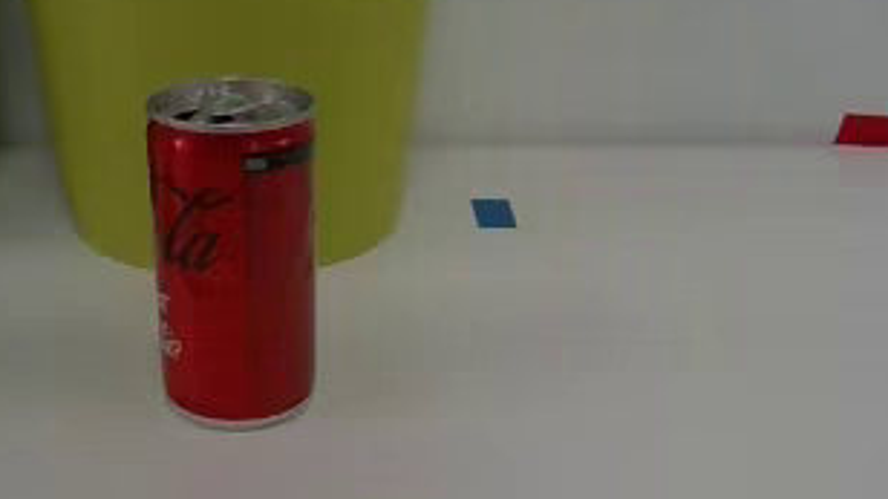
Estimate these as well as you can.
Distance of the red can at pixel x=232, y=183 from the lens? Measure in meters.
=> 0.332 meters
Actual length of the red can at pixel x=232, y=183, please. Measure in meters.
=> 0.113 meters
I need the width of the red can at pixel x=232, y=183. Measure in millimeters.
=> 49 millimeters
